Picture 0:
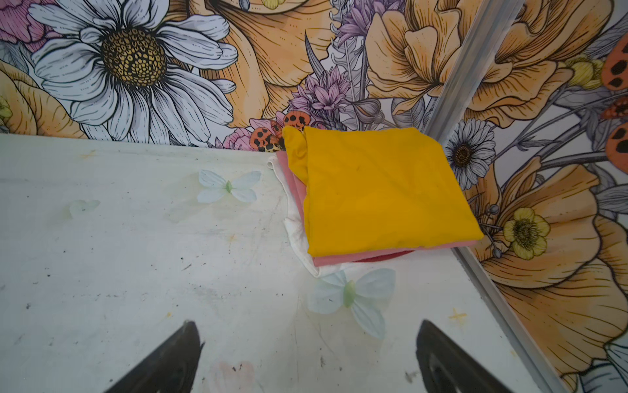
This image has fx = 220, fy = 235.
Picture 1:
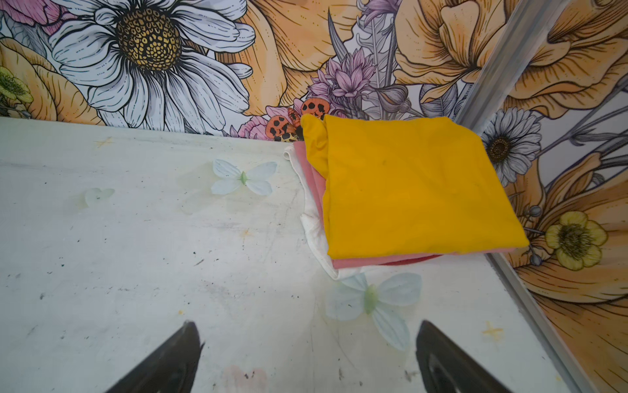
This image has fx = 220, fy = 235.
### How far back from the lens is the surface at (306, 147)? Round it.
0.31 m.

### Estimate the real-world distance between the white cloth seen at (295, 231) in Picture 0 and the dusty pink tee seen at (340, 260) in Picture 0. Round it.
0.07 m.

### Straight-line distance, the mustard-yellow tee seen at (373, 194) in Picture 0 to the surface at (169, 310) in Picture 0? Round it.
0.24 m.

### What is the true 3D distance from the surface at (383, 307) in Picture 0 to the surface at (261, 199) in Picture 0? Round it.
0.22 m.

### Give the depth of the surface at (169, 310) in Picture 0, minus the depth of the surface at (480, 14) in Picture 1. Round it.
-0.11 m.

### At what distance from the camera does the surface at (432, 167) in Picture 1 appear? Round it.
0.26 m.

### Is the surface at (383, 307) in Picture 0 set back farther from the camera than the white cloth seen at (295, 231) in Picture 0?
No.

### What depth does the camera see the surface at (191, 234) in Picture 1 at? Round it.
0.26 m.

